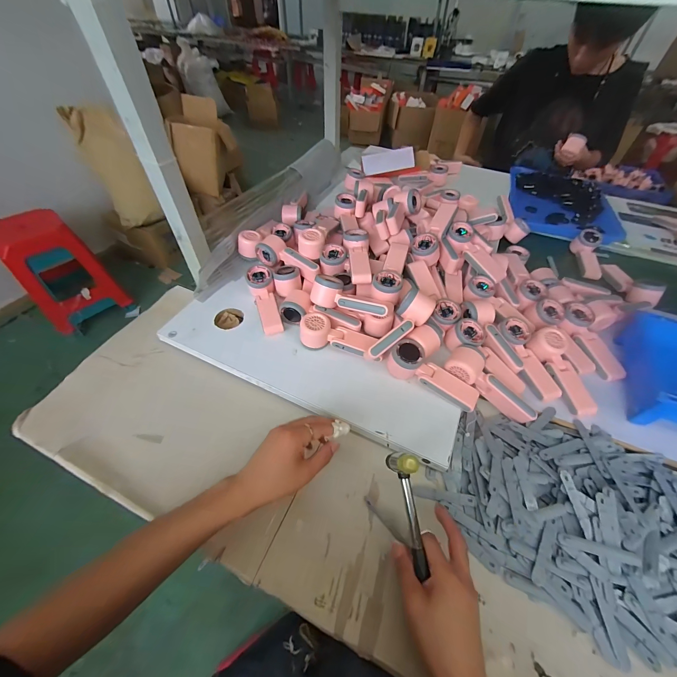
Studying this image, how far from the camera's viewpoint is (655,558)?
0.388 metres

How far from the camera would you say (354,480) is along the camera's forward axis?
0.465 metres

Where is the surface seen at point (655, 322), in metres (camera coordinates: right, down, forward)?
(0.604, -0.030, 0.559)

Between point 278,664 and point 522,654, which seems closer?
point 522,654

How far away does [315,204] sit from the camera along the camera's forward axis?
0.908 meters

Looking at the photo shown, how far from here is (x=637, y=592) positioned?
37.0 centimetres

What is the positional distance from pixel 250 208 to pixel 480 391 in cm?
68.4

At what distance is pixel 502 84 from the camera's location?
1.145 meters

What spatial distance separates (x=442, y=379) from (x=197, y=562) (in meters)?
1.010

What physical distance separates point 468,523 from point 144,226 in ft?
6.365

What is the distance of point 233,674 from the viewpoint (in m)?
0.418

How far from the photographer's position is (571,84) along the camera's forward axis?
3.388ft

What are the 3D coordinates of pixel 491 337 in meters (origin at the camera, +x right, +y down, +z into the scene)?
(0.297, -0.002, 0.569)

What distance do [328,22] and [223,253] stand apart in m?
0.665

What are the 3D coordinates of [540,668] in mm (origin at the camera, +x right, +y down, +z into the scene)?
(238, 389, 346)

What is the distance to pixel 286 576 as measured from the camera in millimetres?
397

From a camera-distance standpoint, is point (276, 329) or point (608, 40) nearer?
point (276, 329)

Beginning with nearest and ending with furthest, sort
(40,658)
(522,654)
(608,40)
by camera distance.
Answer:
(40,658), (522,654), (608,40)

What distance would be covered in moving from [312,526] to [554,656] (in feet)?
1.060

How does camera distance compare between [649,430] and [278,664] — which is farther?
[649,430]

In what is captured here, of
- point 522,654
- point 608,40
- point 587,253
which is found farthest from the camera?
point 608,40

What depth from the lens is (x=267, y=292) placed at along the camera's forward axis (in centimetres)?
63.2

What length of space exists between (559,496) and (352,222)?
2.206ft
